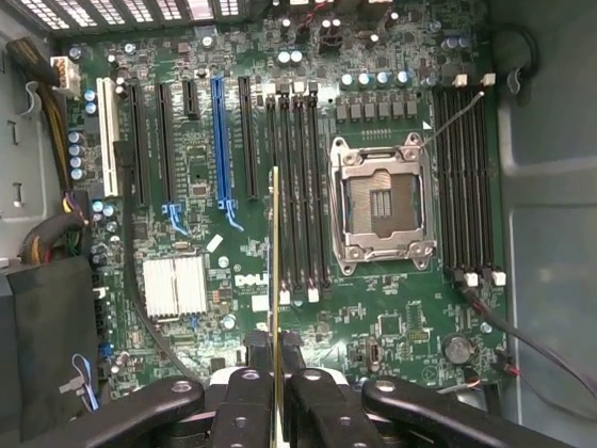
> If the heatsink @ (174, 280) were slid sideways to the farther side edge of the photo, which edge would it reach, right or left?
right
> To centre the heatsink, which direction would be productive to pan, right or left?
left
